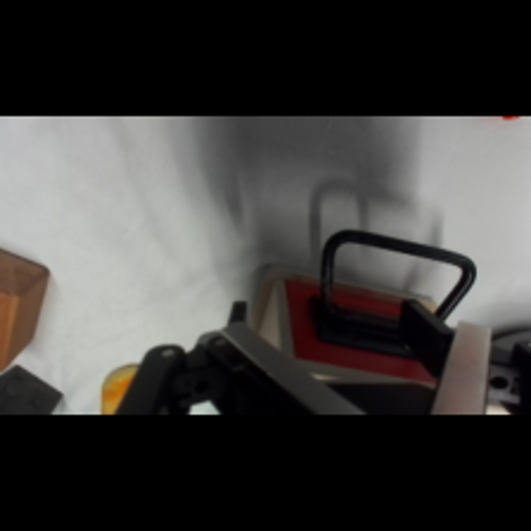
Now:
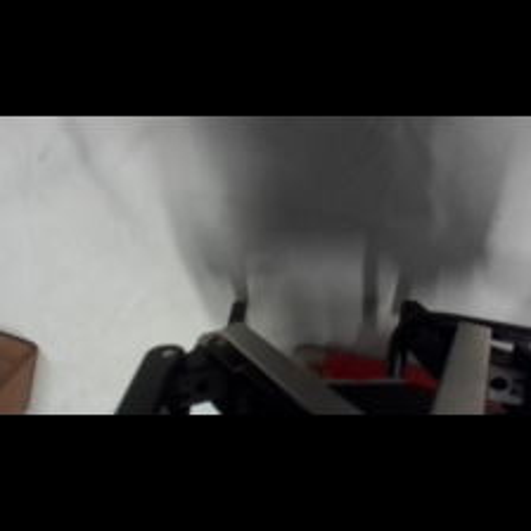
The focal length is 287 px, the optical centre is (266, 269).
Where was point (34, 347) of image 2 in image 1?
[46, 271]
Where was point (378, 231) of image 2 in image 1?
[318, 162]
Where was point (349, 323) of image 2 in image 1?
[303, 242]
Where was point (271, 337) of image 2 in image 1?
[244, 257]
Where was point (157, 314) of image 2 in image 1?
[153, 236]
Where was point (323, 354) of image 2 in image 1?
[285, 271]
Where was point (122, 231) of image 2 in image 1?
[129, 161]
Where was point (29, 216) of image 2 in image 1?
[56, 149]
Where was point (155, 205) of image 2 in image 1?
[156, 139]
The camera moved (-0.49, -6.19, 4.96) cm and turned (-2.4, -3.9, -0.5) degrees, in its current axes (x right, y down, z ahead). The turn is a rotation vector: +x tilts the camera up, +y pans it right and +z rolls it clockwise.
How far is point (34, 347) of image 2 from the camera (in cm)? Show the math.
Match in image 1: (46, 271)
Lens distortion: small
Corrected for the turn = (46, 271) rotated by (2.4, 3.9, 0.5) degrees = (75, 257)
Disparity in y = 257 - 347 = -90 px
Pixels from centre = 257 - 269 = -12 px
Depth = (focal length * move down - pixels from centre * move ahead) / disparity = (287 * (-6.19) - (-12) * 4.96) / (-90) = (-1776.53 - (-59.52)) / (-90) = -1717.01 / (-90) = 19.1 cm
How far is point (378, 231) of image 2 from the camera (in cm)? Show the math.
Match in image 1: (318, 162)
Lens distortion: small
Corrected for the turn = (318, 162) rotated by (2.4, 3.9, 0.5) degrees = (341, 147)
Disparity in y = 147 - 231 = -84 px
Pixels from centre = 147 - 269 = -122 px
Depth = (focal length * move down - pixels from centre * move ahead) / disparity = (287 * (-6.19) - (-122) * 4.96) / (-84) = (-1776.53 - (-605.12)) / (-84) = -1171.41 / (-84) = 13.9 cm
